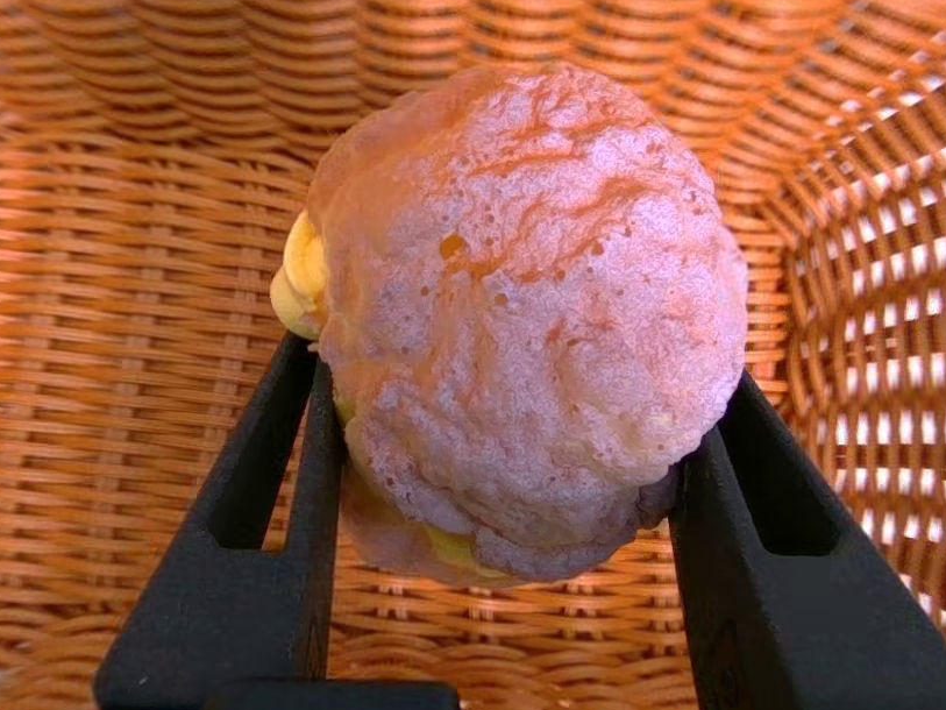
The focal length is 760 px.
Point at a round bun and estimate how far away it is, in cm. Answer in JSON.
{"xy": [531, 346], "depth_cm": 8.4}
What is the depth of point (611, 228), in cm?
8.3
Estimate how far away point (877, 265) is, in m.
0.19
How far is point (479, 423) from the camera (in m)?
0.09
